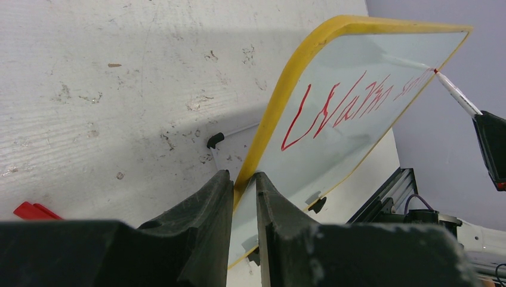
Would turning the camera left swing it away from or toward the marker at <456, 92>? away from
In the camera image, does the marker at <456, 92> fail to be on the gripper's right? no
